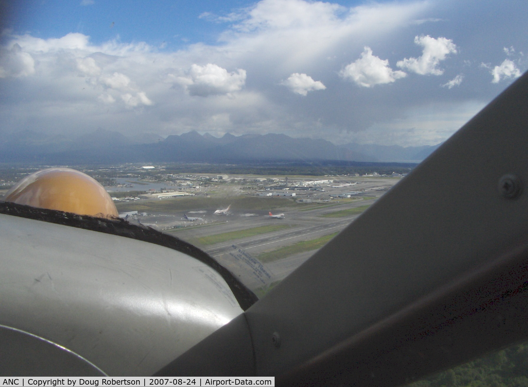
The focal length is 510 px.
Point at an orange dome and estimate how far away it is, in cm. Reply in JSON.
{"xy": [63, 192], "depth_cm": 44.7}
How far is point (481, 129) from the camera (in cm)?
27.2
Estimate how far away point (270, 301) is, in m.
0.362
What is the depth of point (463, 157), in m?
0.276
